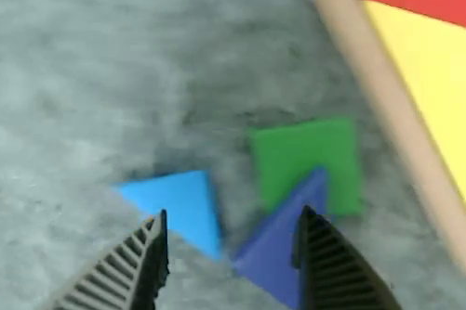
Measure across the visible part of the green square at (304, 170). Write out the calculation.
Real span ≈ 3.5 cm
Opposite edges: (257, 177), (358, 164)
Span in the image = sqrt((358 - 257)^2 + (177 - 164)^2) = 102 px
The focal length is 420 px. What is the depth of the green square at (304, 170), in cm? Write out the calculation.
Distance = focal length * real span / span in the image = 420 * 3.5 / 102 = 14.4 cm
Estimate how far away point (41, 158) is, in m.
0.150
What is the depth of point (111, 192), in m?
0.153
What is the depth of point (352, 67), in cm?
14.7
